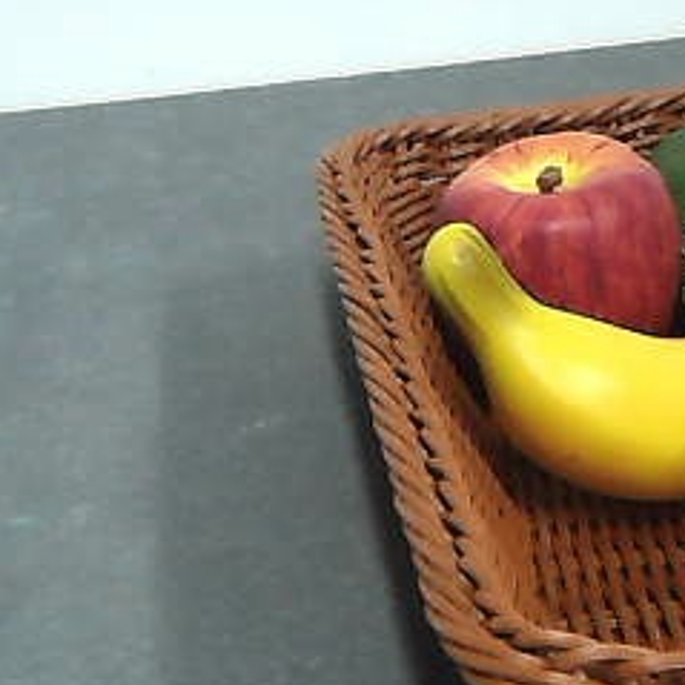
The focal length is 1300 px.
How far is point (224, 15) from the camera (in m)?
0.68
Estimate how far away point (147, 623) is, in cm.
32.8
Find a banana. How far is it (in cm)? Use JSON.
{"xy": [643, 417], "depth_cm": 29.8}
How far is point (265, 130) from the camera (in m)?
0.65
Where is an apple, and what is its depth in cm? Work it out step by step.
Position in the image: (580, 216)
Opposite edges: (451, 183), (679, 250)
Apparent span = sqrt((679 - 451)**2 + (250 - 183)**2) = 238 px
Physical span ~ 6.4 cm
Depth = focal length * physical span / apparent span = 1300 * 6.4 / 238 = 35.0 cm
